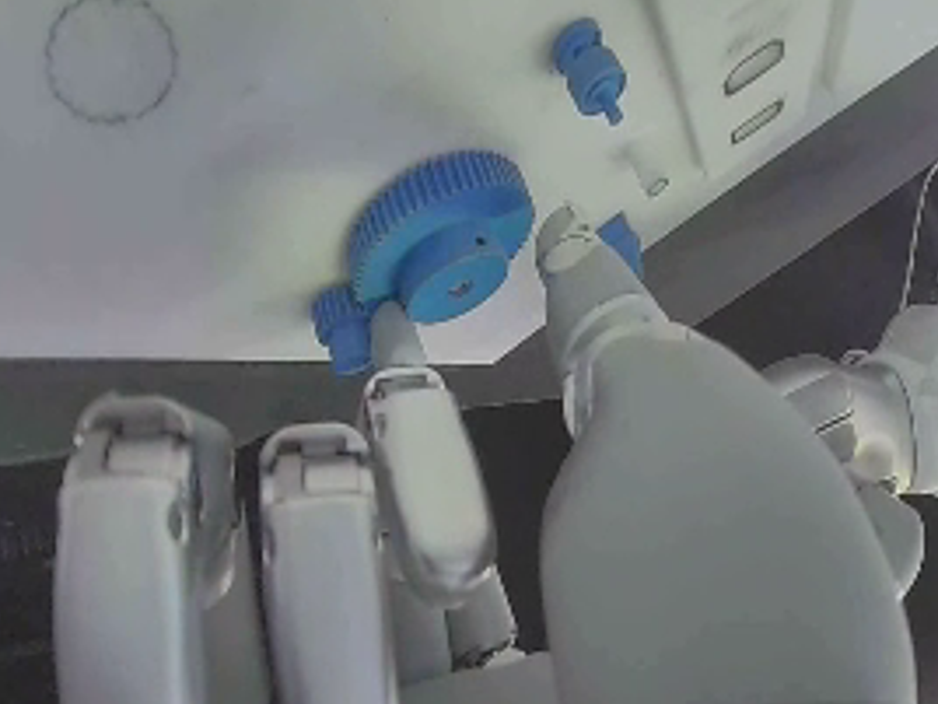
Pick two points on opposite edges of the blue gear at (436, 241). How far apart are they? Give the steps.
Actual size ≈ 5.8 cm
Endpoints: (371, 307), (512, 166)
Size in pixels = √((512 - 371)² + (307 - 166)²) = 199 px
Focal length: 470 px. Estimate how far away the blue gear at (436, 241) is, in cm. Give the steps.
Depth = focal length × actual size / size in pixels = 470 × 5.8 / 199 = 13.7 cm
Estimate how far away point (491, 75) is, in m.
0.108
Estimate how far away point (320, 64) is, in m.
0.082
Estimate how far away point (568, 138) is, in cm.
14.6
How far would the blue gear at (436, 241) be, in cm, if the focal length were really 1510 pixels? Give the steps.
Depth = focal length × actual size / size in pixels = 1510 × 5.8 / 199 = 44.0 cm
